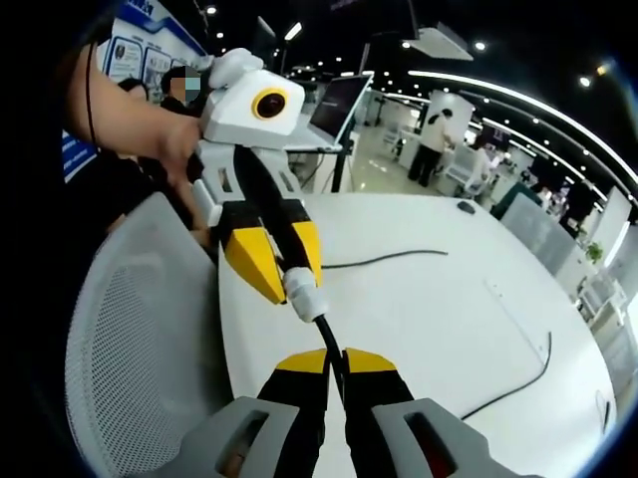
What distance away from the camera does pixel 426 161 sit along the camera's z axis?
3.192m

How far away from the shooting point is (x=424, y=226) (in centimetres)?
58.9

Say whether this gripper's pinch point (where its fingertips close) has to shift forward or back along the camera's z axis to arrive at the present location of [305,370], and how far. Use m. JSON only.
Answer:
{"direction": "back", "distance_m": 0.048}

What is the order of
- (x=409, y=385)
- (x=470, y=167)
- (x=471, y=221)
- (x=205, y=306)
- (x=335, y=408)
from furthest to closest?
(x=470, y=167) > (x=471, y=221) > (x=205, y=306) > (x=409, y=385) > (x=335, y=408)

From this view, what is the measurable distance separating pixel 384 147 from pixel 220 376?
5.010 meters

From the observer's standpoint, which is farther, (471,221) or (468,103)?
(468,103)

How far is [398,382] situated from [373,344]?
236 millimetres

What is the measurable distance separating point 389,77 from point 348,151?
584.6 centimetres

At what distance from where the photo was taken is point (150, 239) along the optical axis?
8.40 inches

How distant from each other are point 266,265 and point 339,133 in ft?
1.708

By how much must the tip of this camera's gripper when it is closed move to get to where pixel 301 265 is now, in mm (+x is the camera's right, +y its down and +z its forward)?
(-21, -51, 4)

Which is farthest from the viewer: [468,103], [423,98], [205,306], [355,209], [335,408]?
[423,98]

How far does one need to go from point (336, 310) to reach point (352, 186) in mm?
2594

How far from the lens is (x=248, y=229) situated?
118mm

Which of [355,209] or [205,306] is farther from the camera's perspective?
[355,209]

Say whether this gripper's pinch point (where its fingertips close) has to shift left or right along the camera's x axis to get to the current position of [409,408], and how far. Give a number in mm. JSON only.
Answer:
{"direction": "right", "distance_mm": 21}

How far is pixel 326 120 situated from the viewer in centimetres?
60.3

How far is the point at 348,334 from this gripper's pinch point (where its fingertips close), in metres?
0.180

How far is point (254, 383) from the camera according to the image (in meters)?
0.210

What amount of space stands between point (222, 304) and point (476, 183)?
3258 mm

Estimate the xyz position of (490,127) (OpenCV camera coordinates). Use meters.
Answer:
(2.757, -2.045, 2.340)

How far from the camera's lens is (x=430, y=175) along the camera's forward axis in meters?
3.268

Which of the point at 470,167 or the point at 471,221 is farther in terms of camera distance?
the point at 470,167

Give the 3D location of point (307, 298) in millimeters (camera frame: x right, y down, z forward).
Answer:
(-11, 27, 111)

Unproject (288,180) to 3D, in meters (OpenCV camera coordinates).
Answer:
(-0.032, -0.054, 0.161)

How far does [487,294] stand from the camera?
1.321 ft

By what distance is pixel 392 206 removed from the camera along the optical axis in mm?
650
